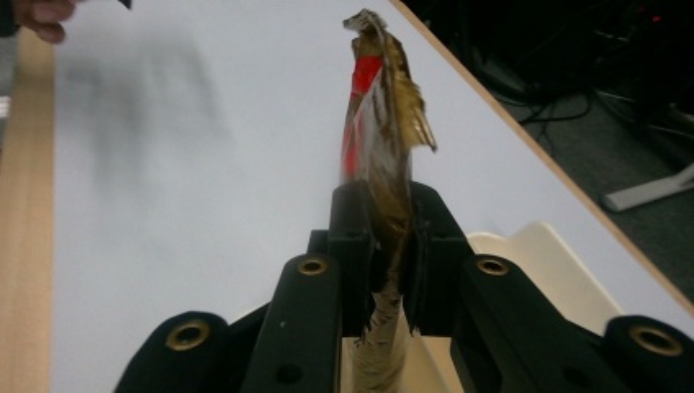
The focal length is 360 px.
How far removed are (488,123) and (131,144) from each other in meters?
0.414

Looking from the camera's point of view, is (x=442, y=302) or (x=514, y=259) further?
(x=514, y=259)

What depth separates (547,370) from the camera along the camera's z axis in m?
0.050

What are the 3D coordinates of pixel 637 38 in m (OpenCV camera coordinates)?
(1.225, -0.663, 1.487)

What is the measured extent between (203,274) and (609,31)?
1788mm

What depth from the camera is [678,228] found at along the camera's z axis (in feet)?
4.172

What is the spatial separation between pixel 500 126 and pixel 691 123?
5.720 feet

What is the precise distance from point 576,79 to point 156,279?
1.863m

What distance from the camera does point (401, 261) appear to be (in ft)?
0.293

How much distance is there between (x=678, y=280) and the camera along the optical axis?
114.0 centimetres

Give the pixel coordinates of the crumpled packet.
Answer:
(385, 140)

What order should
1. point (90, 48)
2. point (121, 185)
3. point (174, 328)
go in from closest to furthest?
point (174, 328) → point (121, 185) → point (90, 48)

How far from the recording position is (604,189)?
1.339 m

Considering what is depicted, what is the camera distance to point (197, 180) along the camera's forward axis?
1.129 feet

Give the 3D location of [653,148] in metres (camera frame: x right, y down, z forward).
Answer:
(1.324, -0.206, 1.520)

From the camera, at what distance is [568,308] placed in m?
0.243

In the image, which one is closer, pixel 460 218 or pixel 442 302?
pixel 442 302

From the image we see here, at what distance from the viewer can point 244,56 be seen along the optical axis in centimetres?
47.2
